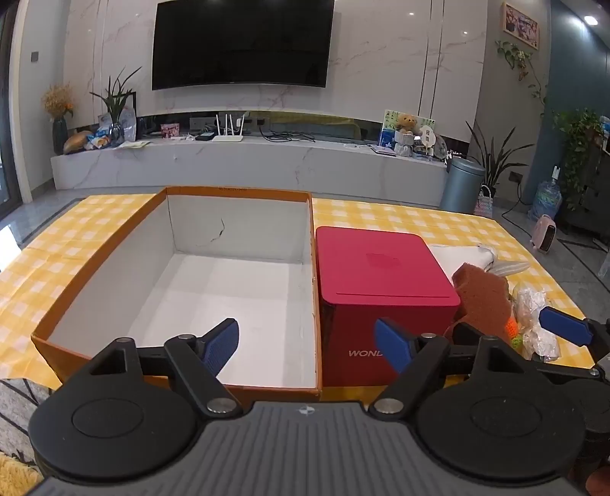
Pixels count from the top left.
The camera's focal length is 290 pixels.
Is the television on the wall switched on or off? The television looks switched off, as its screen is black.
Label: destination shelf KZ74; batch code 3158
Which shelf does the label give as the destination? Shelf KZ74
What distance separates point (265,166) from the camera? Estimated at 5.7 feet.
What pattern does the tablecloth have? It has a yellow and white checked pattern.
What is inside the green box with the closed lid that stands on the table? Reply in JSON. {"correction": "The box with the closed lid is red, not green.", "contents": "can't be seen"}
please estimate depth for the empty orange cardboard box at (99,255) That's 0.7 feet.
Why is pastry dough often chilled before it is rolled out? To keep the fat firm
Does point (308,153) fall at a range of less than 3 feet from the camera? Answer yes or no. No.
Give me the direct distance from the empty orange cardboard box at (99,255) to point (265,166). ~5.3 feet
